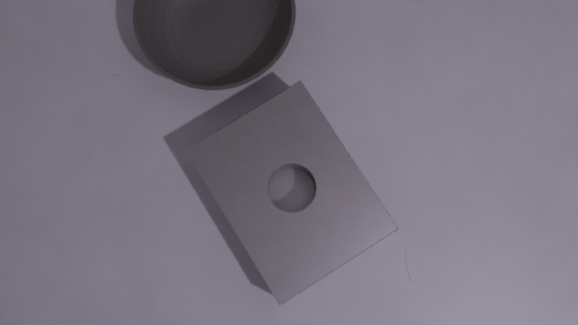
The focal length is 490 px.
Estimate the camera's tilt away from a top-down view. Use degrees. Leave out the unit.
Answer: 9
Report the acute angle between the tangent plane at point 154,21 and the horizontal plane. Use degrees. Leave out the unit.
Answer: 49
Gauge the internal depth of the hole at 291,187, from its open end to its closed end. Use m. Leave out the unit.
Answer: 0.026
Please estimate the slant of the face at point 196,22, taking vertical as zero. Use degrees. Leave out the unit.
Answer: 90
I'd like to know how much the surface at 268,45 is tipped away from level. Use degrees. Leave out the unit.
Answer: 40
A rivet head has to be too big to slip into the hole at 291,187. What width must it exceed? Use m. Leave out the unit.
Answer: 0.035
